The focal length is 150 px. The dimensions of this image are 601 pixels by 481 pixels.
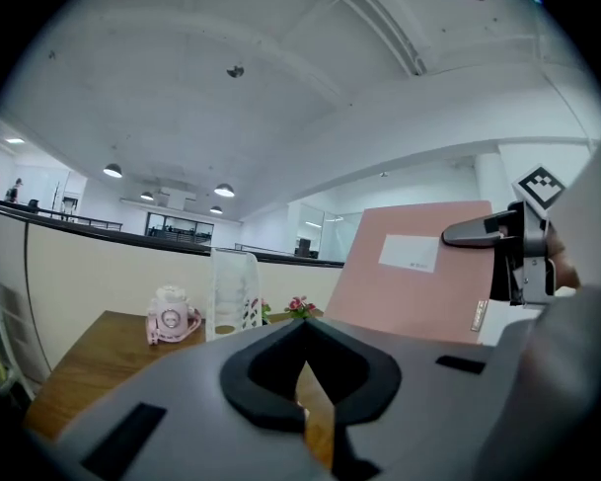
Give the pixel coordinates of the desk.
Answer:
(72,381)

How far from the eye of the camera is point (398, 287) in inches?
7.27

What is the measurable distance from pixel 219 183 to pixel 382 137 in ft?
19.022

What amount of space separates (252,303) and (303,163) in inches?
116.29

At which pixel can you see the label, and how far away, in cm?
(412, 252), 19.6 cm

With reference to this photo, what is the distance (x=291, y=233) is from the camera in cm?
369.4

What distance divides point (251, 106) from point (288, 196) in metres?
1.958

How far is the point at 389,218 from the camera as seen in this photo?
26.3 cm

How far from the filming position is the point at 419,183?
8.360 ft

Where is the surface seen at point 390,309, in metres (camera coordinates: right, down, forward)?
(0.123, 0.095, 0.176)

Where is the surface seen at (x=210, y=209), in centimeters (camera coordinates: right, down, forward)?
(-364.8, -124.9, 547.7)

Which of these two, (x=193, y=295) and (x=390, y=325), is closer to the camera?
(x=390, y=325)

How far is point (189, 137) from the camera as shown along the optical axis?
2896 mm

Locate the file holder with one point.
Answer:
[232,292]

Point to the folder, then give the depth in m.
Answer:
(407, 281), 0.179 m

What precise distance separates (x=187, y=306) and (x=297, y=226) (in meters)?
3.431

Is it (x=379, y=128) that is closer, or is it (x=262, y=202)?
(x=379, y=128)

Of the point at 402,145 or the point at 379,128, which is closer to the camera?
the point at 402,145

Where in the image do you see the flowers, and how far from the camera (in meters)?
(300, 307), 0.510 meters

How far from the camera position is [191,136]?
2.879 metres

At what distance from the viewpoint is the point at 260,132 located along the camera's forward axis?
9.606 feet

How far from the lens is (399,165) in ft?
4.456
